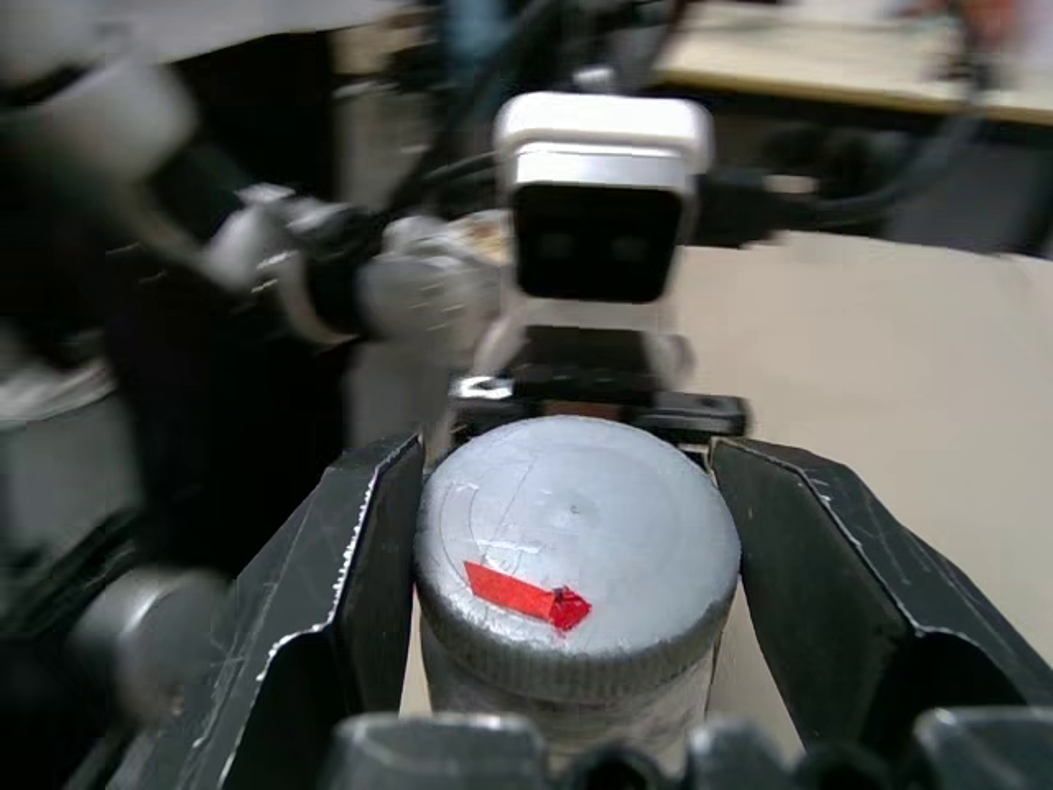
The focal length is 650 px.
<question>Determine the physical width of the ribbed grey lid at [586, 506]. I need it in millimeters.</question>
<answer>Around 42 millimeters, I'd say.</answer>
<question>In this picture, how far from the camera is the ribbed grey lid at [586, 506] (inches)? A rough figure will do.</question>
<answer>That's 4 inches.</answer>
